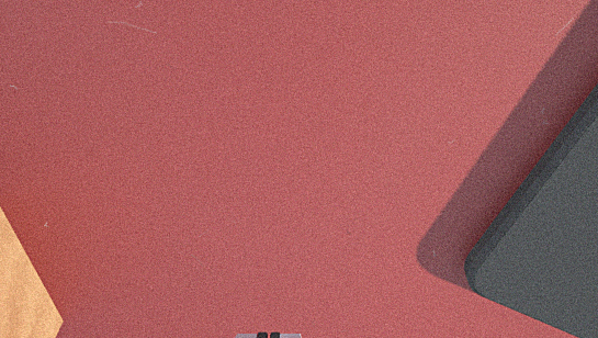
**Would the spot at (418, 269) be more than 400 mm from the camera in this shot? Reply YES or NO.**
NO

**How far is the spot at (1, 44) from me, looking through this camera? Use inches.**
The spot at (1, 44) sits about 7.1 in away.

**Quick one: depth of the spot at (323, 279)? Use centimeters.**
The depth is 21.6 cm.

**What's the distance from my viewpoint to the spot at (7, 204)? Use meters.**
It's about 0.204 m away.

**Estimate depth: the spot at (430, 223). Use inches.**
Depth: 8.1 in.

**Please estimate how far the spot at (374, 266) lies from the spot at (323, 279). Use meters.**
Somewhere around 0.017 m.

